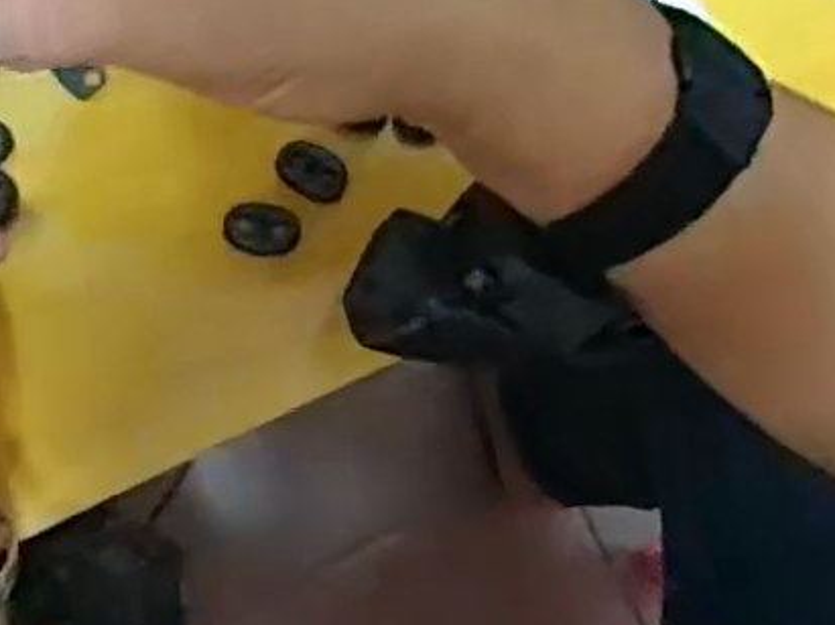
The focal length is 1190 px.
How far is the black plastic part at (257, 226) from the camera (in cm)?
35.0
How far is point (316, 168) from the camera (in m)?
0.348
